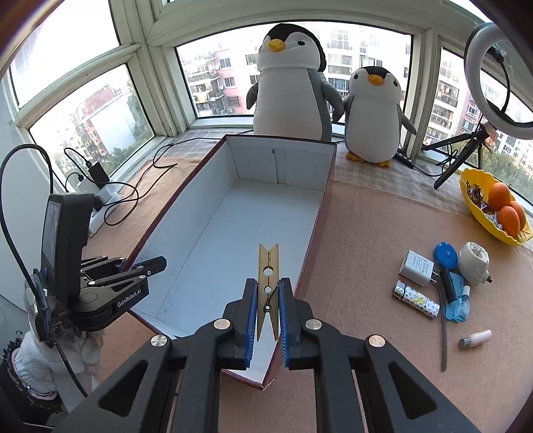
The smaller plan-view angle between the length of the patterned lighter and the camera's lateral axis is 39°.
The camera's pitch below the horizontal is 49°.
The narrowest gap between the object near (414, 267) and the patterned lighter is 0.5 inches.
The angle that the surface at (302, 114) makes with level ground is 78°.
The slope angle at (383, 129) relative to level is 82°.
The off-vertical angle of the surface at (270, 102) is 13°.
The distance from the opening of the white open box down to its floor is 3.8 inches.
